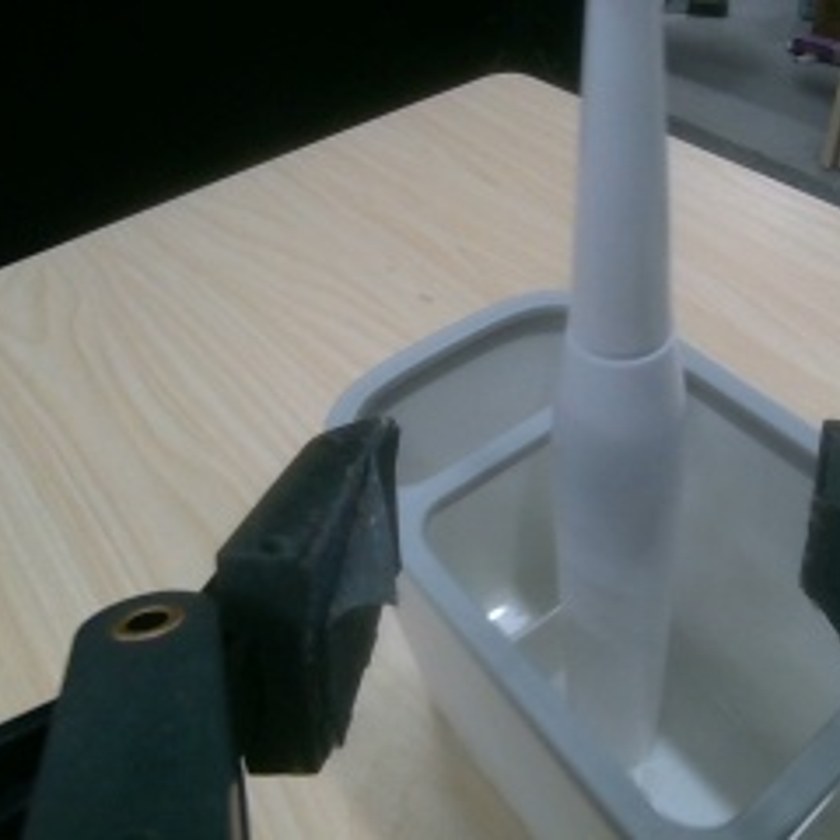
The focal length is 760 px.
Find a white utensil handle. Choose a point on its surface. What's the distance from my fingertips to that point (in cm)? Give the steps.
Where the fingertips would meet: at (594, 464), depth ≈ 11.2 cm
White utensil handle: at (617, 460), depth ≈ 12.0 cm
Ahead = object depth - fingertip depth = 12.0 - 11.2 = 0.8 cm
Right of the fingertips ≈ 0.4 cm
Down from the fingertips ≈ 0.0 cm
Distance = sqrt(ahead^2 + right^2 + down^2) = sqrt(0.8^2 + 0.4^2 + 0.0^2) = 0.9 cm
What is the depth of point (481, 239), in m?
0.40
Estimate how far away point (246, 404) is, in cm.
31.9
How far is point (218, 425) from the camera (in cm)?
31.2
